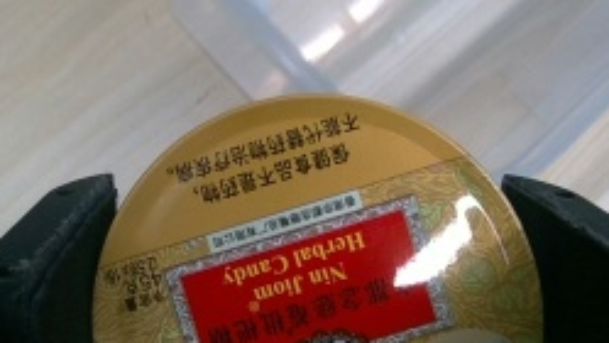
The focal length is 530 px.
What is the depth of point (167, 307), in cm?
7.5
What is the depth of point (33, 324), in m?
0.066
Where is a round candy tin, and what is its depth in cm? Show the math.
Location: (319, 319)
Endpoints: (99, 281), (536, 281)
Span in pixels = 536 - 99 = 437 px
Actual span ≈ 6.3 cm
Depth = focal length · actual span / span in pixels = 530 · 6.3 / 437 = 7.6 cm
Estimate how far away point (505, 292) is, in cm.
7.6
